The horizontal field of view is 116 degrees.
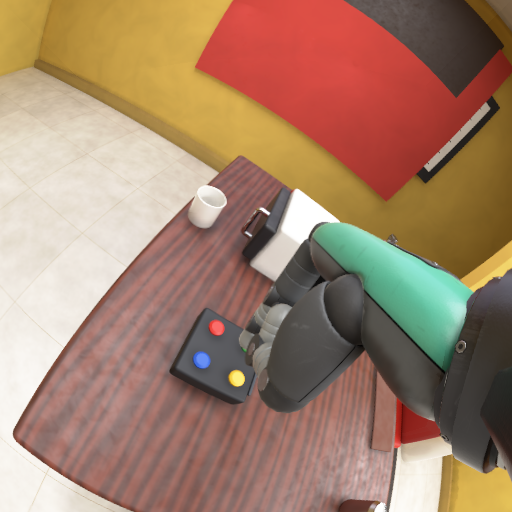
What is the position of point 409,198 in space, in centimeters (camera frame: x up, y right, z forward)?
(54.5, 145.5, 204.0)

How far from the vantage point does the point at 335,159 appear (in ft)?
6.741

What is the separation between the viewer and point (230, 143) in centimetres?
223.2

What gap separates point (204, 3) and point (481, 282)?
2.805 meters

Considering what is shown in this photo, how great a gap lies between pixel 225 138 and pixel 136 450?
239.3 centimetres

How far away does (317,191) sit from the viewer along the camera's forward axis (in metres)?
2.307

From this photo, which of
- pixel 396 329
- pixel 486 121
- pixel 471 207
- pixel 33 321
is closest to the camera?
pixel 396 329

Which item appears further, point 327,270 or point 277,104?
point 277,104

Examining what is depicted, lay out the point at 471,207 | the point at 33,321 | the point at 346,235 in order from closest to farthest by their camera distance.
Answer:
the point at 346,235
the point at 33,321
the point at 471,207

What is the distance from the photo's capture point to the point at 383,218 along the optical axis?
2.260 metres

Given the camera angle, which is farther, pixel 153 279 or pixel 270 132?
pixel 270 132

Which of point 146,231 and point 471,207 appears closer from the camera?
point 146,231

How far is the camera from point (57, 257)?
111.7 cm

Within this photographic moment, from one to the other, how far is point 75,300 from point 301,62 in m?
2.241

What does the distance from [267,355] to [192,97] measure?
250.4cm

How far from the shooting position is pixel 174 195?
188.5cm

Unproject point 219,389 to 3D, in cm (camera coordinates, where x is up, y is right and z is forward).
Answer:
(-25.8, -7.0, 43.6)

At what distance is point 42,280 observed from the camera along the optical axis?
1002 millimetres

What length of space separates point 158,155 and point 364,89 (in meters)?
1.864

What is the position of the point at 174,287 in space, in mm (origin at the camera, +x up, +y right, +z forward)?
(-76, -197, 583)

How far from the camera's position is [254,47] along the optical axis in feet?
5.098

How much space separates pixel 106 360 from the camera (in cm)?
40.3

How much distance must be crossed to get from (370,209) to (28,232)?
108.56 inches
